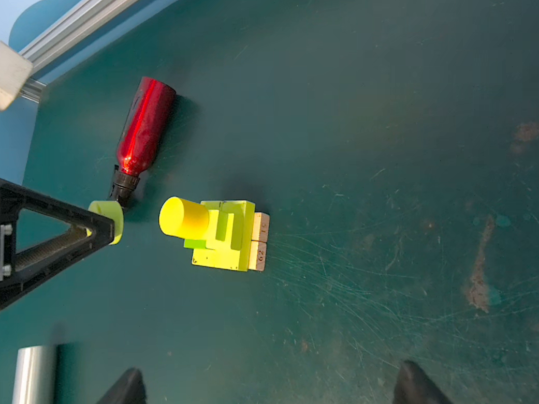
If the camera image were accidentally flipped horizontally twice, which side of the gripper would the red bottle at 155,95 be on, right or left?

left

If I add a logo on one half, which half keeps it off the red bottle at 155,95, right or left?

right

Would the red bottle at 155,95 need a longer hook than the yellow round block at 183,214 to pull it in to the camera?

yes

